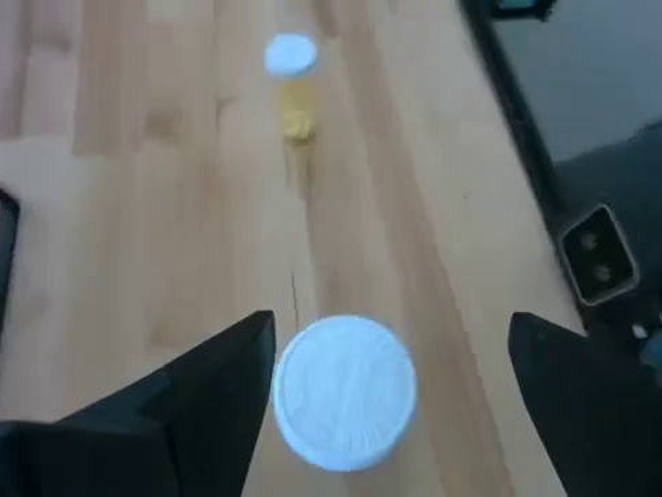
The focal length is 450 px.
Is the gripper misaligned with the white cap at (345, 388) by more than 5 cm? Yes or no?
no
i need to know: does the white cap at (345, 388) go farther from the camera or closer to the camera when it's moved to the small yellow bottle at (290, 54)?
farther
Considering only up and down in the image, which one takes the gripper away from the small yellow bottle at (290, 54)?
down
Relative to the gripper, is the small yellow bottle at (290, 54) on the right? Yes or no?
no
